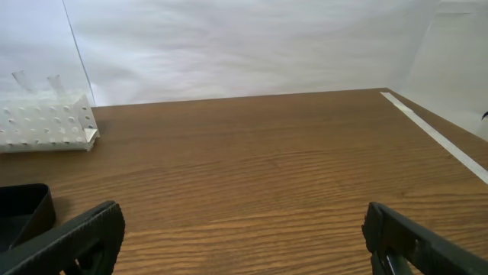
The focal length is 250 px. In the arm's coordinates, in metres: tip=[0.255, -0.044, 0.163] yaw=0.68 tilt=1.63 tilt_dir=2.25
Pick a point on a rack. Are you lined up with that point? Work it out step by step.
Rack: at (46, 125)
Spot straight below the gripper: below the picture
Gap right in the picture ≈ -0.341 m
Gap up in the picture ≈ 0.265 m
Picture right, in the arm's axes = (cos(yaw), sin(yaw)) = (cos(0.68), sin(0.68)) = (0.778, 0.629)
Picture up, in the arm's axes = (-sin(yaw), cos(yaw)) = (-0.629, 0.778)
Move = gap right × picture right + gap up × picture up = -0.341 × (0.778, 0.629) + 0.265 × (-0.629, 0.778) = (-0.432, -0.008) m
Target = tip + move = (0.255, -0.044) + (-0.432, -0.008) = (-0.177, -0.052) m
Distance to move = √((-0.432)² + (-0.008)²) = 0.432 m
Lined up (within 0.02 m)? 0.432 ≥ 0.02, so no
